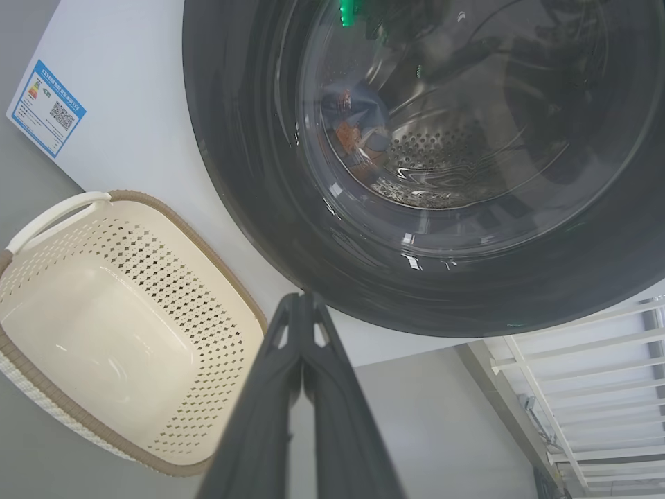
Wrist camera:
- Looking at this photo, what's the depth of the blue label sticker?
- 35.8 centimetres
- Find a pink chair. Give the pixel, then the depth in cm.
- not in this picture
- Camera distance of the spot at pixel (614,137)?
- 28.6 centimetres
